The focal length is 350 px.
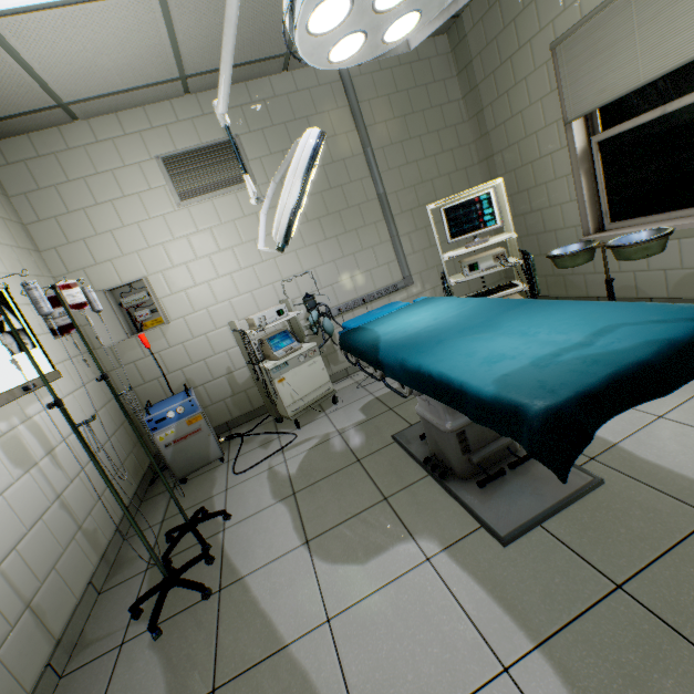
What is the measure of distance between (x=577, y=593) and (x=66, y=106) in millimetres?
4670

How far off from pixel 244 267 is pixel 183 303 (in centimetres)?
74

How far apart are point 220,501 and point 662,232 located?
3.74 meters

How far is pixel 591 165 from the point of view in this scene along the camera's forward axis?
3281 millimetres

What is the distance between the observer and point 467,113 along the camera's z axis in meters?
4.26

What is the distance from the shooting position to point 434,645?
4.19ft

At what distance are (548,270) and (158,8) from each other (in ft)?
13.8

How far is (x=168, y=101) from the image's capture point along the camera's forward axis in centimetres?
342

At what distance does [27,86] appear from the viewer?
263 cm

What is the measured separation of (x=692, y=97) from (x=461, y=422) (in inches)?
115

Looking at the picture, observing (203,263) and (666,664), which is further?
(203,263)

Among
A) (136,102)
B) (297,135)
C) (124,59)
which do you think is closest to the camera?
(124,59)

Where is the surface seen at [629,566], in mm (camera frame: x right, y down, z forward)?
(1039, 806, 1295)

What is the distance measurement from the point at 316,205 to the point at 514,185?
7.49 ft

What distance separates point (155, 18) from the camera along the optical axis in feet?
8.00

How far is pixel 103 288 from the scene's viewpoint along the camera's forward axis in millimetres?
3494

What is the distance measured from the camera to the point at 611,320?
46.3 inches

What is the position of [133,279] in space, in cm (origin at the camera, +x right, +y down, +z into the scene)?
(-213, -68, 356)

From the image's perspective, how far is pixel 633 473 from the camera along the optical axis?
1656mm

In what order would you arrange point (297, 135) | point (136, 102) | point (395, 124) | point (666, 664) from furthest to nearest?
point (395, 124), point (297, 135), point (136, 102), point (666, 664)

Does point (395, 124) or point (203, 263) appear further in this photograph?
point (395, 124)

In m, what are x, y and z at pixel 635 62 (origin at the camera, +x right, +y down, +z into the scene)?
(2.12, -2.09, 2.58)

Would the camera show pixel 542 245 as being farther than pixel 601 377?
Yes
